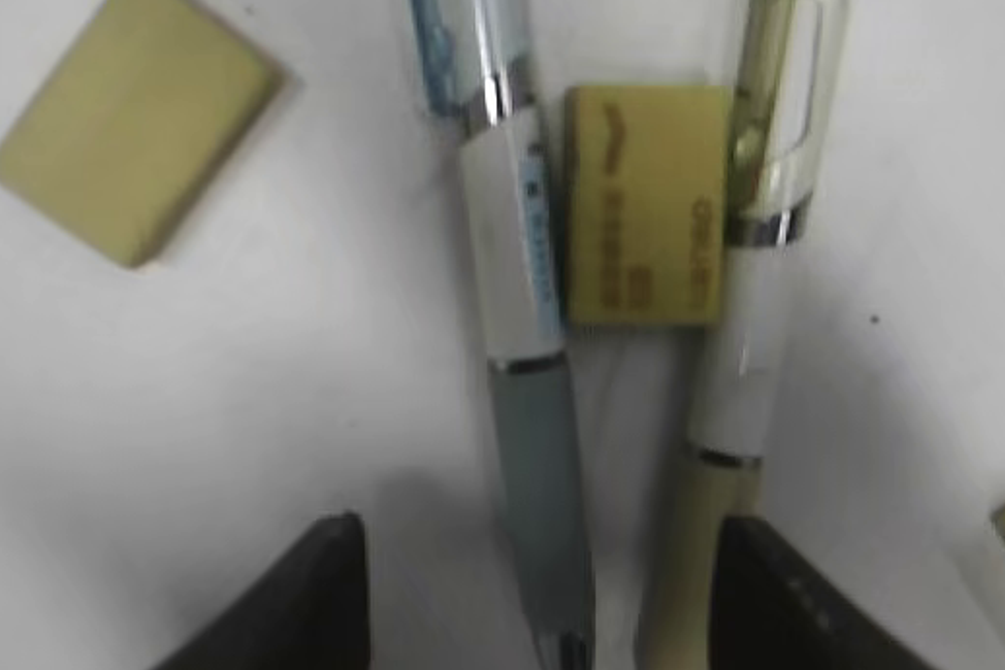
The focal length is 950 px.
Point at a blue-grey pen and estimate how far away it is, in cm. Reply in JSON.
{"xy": [518, 329], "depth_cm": 13.7}
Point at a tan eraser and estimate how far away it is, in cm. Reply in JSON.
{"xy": [645, 199], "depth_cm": 13.6}
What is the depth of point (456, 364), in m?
0.144
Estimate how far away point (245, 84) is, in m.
0.127
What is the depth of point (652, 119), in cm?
13.5
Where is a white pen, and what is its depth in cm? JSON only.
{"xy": [745, 368], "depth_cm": 14.4}
